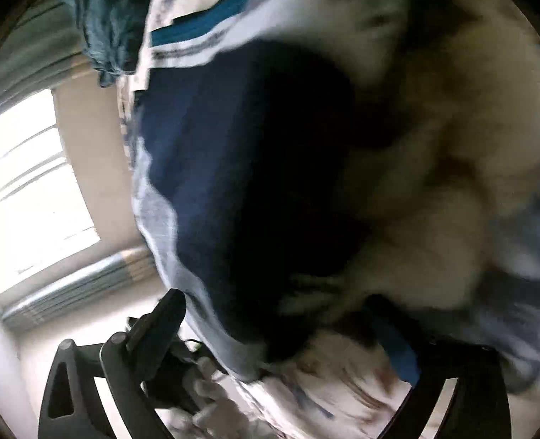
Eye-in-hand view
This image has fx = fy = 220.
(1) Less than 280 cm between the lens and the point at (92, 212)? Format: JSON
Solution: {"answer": true}
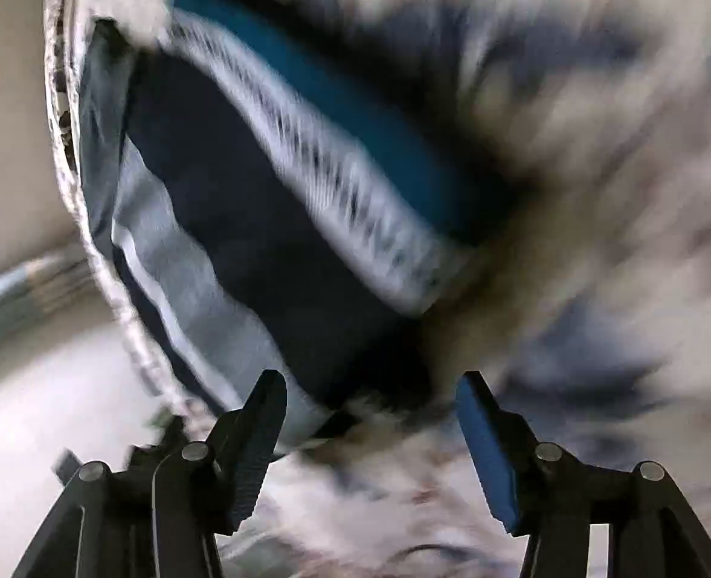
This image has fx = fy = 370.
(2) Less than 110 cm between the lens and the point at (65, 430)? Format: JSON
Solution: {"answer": false}
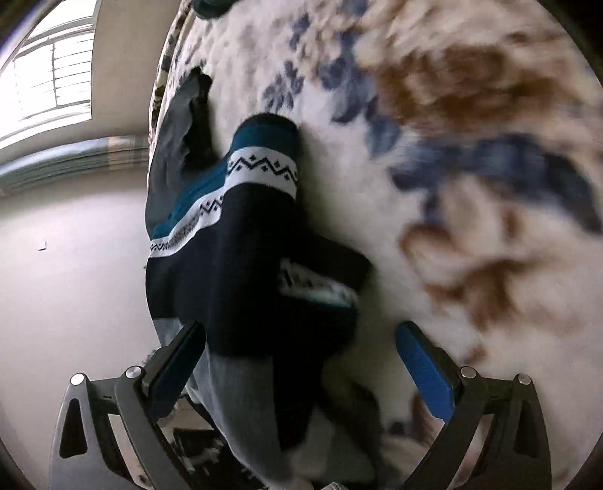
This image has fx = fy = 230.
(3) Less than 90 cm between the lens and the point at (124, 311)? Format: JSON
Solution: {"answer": false}
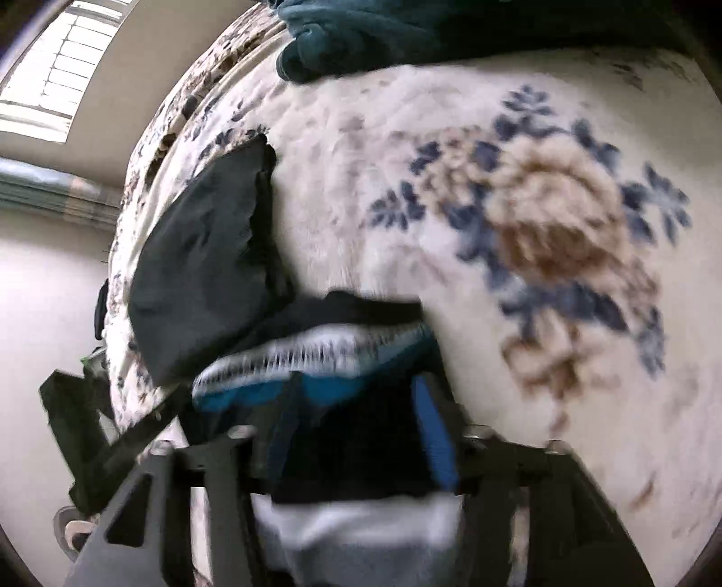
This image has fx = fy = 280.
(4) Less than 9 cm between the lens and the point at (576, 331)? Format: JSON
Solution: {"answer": false}
